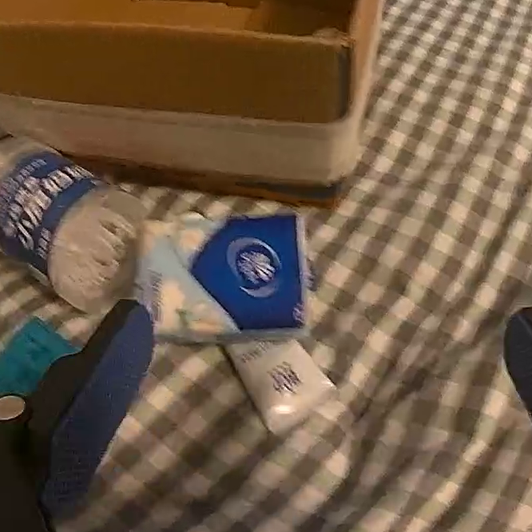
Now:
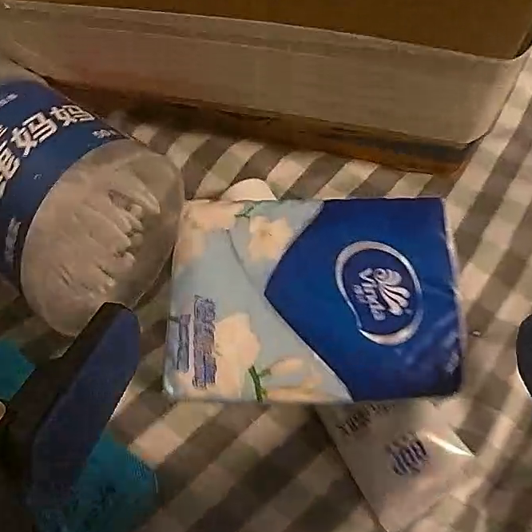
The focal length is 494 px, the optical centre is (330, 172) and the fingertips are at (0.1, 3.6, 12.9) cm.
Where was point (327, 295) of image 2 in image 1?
[224, 269]
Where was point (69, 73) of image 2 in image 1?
[73, 147]
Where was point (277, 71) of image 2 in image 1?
[202, 142]
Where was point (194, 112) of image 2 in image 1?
[156, 172]
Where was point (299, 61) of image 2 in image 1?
[214, 136]
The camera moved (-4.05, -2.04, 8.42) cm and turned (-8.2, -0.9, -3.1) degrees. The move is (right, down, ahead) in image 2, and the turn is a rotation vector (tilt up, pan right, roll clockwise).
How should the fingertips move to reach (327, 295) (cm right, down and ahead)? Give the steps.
Match in image 1: (224, 269)
Lens distortion: small
With the camera's turn undone = (224, 269) rotated by (8.2, 0.9, 3.1) degrees = (231, 191)
Parallax in y = 191 - 295 = -104 px
Pixels from centre = 191 - 172 = 19 px
Depth = (focal length * move down - pixels from centre * move ahead) / parallax = (494 * (-2.04) - 19 * 8.42) / (-104) = (-1007.76 - 159.98) / (-104) = -1167.74 / (-104) = 11.2 cm
Right of the camera = (x - centre x) * depth / focal length = (327 - 330) * 11.2 / 494 = -0.1 cm
Down from the camera = (y - centre y) * depth / focal length = (295 - 172) * 11.2 / 494 = 2.8 cm
From the fingertips = (right, down, depth) - fingertips = (-0.1, 2.8, 11.2) - (0.1, 3.6, 12.9) = (-0.2, -0.8, -1.7) cm
If I closed now, would that point be between the fingertips? maybe
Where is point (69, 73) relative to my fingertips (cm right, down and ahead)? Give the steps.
Match in image 1: (73, 147)
Lens distortion: too large to triangulate
Estimated depth ~ 15.9 cm
Right of the camera ~ -9.5 cm
Down from the camera ~ -3.6 cm
From the fingertips = (right, down, depth) - fingertips = (-9.5, -3.6, 15.9) - (0.1, 3.6, 12.9) = (-9.6, -7.2, 3.0) cm
If I closed now, would that point be between the fingertips? no
